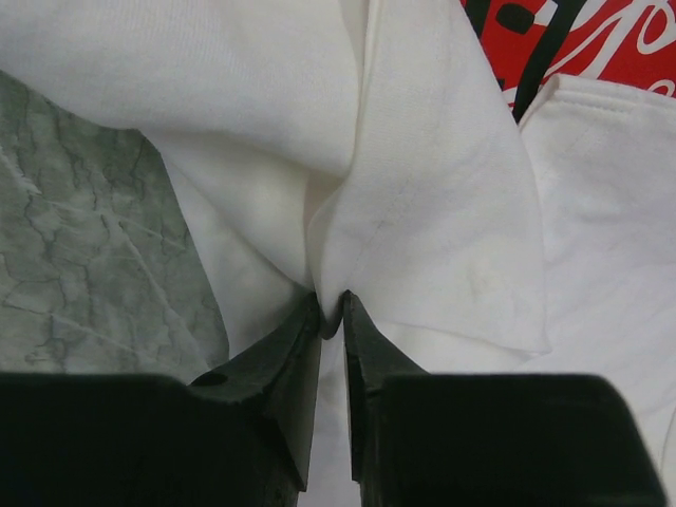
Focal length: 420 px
Q1. Depth of the surface at [575, 236] from the viewer?
A1. about 16.5 centimetres

Q2. Depth to the surface at [622, 236], please.
A2. about 17.1 centimetres

Q3. Compute the depth of the surface at [530, 69] in camera coordinates.
A3. about 13.2 centimetres

Q4. Is the surface at [356, 221] further away from the camera than the surface at [539, 211]? Yes or no?
A4. no

